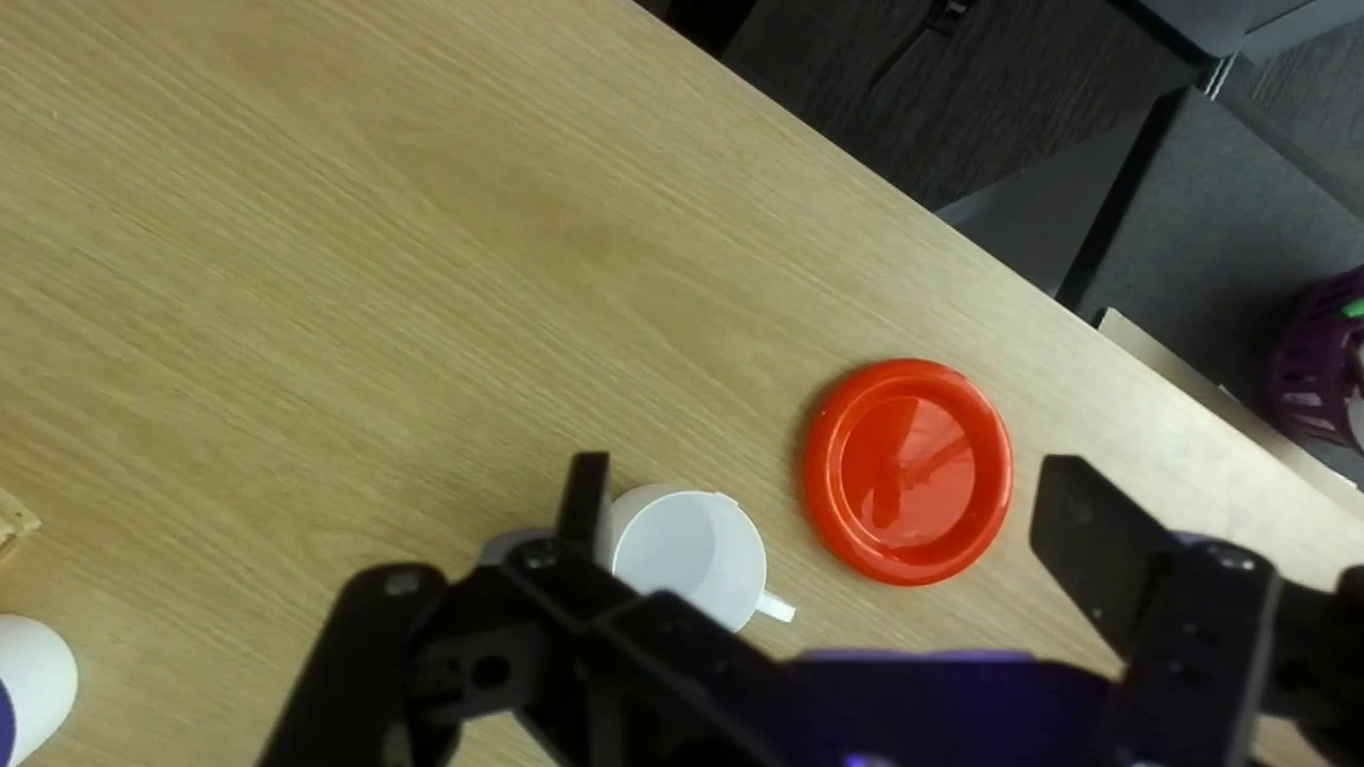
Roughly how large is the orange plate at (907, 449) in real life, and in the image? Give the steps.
Actual span ≈ 13.3 cm
Edge pixels: (908, 360), (908, 585)
Span in the image = 585 − 360 = 225 px
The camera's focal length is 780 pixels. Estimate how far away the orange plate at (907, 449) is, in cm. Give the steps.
Distance = focal length × actual span ÷ span in the image = 780 × 13.3 ÷ 225 = 46.1 cm
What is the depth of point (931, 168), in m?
1.32
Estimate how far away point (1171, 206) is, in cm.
70.3
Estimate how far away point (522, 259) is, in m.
0.42
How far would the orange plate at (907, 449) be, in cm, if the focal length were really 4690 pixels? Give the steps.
Distance = focal length × actual span ÷ span in the image = 4690 × 13.3 ÷ 225 = 277.2 cm
